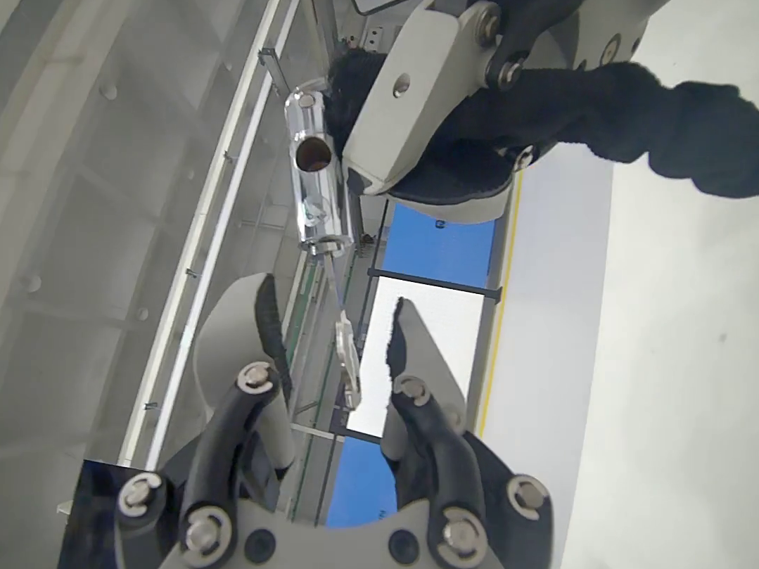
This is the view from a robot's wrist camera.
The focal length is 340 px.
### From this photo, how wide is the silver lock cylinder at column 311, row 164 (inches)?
0.6 inches.

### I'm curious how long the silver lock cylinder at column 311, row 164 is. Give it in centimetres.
5.9 centimetres.

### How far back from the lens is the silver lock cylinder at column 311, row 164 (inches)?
4.3 inches.

